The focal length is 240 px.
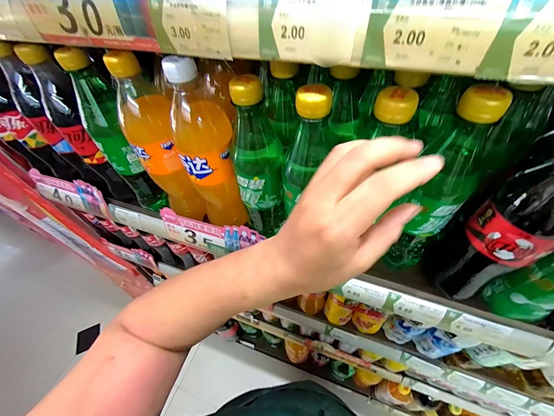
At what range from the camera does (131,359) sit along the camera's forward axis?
0.23 m

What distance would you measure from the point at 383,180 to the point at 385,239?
0.05 meters

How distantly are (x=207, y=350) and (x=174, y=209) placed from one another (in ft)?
3.85

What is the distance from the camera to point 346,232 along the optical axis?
142 millimetres

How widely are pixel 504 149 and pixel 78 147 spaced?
0.53 m

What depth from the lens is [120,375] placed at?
0.21 meters

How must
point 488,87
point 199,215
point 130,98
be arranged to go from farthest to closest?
point 199,215 > point 130,98 > point 488,87

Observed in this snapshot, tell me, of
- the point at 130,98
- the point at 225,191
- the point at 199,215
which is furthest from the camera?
the point at 199,215

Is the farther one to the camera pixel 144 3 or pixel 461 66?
pixel 144 3

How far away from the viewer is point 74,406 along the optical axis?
188mm

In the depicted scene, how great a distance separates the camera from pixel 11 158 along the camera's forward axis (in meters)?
0.49

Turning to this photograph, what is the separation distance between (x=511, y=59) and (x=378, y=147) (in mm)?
89

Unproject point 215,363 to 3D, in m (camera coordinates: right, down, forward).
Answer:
(-0.326, 0.819, 1.277)

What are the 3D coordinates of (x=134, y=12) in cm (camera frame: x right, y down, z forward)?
(-11.9, -16.3, 20.2)

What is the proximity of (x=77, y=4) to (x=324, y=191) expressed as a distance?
27.5 cm

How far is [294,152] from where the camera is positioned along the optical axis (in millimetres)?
236

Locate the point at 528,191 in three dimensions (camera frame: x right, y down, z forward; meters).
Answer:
(0.203, -0.013, 0.195)

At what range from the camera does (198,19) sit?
0.607 ft

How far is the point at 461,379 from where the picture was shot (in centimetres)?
49.9

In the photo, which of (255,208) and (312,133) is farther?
(255,208)

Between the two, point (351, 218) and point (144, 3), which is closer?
point (351, 218)

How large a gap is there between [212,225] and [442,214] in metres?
0.31

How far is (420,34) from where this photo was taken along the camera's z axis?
0.486 ft
